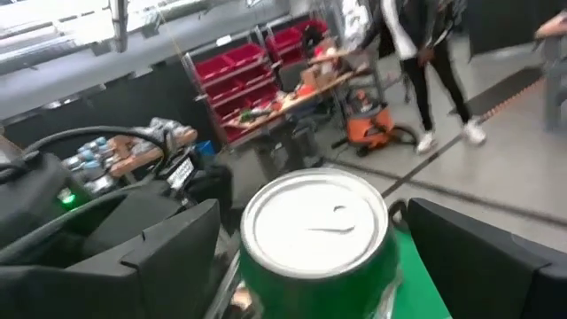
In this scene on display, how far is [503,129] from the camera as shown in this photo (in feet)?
8.399

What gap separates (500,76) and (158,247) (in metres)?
4.652

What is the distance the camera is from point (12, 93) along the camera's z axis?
3893mm

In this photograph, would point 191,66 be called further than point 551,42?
Yes

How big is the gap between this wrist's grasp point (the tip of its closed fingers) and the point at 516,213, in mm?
2160

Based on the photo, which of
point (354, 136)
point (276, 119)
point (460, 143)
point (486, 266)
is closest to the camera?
point (486, 266)

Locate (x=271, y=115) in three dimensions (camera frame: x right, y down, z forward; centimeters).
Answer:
(-13.8, -48.8, 306.9)

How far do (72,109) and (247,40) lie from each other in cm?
267.1

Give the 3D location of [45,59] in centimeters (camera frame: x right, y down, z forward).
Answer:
(-325.3, -137.9, 383.6)

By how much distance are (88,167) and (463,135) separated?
333.9cm

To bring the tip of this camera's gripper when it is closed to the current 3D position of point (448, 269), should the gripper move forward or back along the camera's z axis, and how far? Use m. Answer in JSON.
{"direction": "back", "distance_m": 0.026}

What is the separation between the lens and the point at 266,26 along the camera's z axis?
4.596m

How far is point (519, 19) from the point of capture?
12.472 feet

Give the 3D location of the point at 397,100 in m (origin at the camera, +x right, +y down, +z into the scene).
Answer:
(1.665, -0.891, 4.189)

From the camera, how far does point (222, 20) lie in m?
4.823

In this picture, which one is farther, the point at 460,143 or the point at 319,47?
the point at 319,47

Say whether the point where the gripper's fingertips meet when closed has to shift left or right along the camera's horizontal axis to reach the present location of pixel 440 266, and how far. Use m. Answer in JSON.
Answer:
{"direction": "right", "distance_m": 0.037}

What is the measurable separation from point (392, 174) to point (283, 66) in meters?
2.604

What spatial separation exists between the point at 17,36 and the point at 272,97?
133.42 inches

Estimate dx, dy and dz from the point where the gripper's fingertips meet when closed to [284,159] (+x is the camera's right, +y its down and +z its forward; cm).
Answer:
(-0.6, -3.1, 298.1)

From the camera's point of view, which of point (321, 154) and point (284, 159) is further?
point (321, 154)

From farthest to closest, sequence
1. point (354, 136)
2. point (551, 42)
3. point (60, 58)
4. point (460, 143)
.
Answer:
point (60, 58) > point (354, 136) > point (460, 143) > point (551, 42)

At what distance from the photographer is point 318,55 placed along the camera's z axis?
4.121 meters

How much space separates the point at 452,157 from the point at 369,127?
0.826 meters

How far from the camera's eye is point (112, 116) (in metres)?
3.815

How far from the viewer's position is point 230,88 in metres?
4.422

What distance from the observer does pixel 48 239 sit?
16.6 cm
